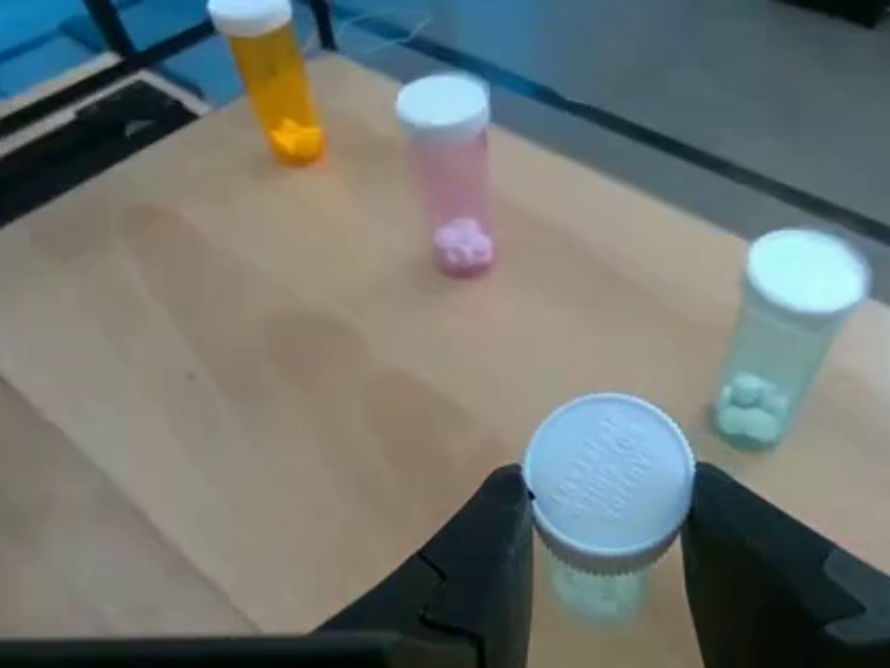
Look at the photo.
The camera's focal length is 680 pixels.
### Is the width of the white ribbed cap located at (608, 461) above 0.01 m? Answer yes or no.
Yes

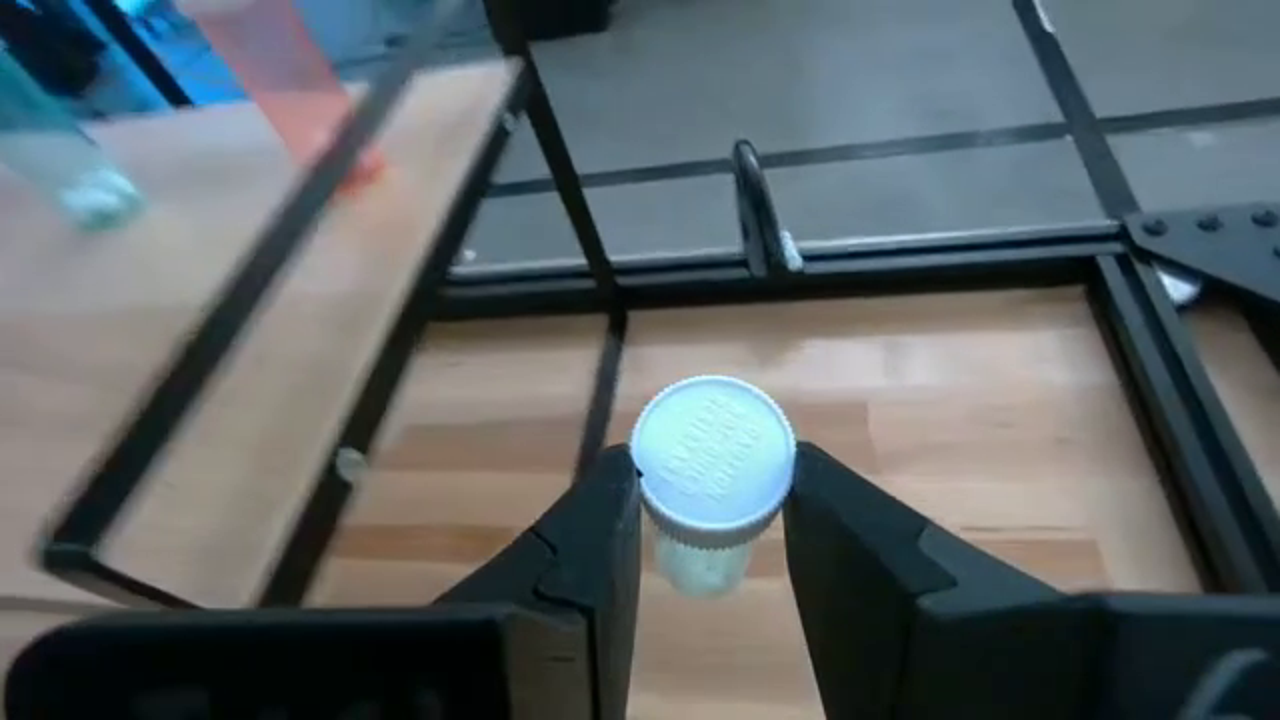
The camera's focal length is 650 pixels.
### Is the width of the white cap located at (713, 439) above 0.01 m? Answer yes or no.
Yes

